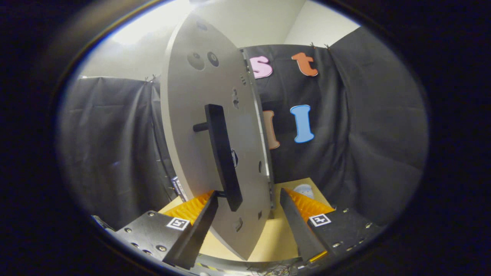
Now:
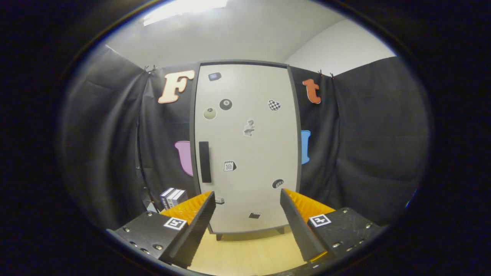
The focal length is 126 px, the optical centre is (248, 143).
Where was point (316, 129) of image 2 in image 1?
[318, 102]
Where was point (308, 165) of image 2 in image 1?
[313, 143]
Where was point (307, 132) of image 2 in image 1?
[306, 107]
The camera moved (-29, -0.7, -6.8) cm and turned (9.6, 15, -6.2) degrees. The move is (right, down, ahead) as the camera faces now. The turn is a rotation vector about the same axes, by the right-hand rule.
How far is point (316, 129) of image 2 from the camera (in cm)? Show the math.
In image 1: (318, 102)
Lens distortion: too large to triangulate
Depth by eye ≈ 98.2 cm
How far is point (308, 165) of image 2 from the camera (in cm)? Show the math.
In image 1: (313, 143)
Lens distortion: too large to triangulate
Depth by eye ≈ 97.7 cm
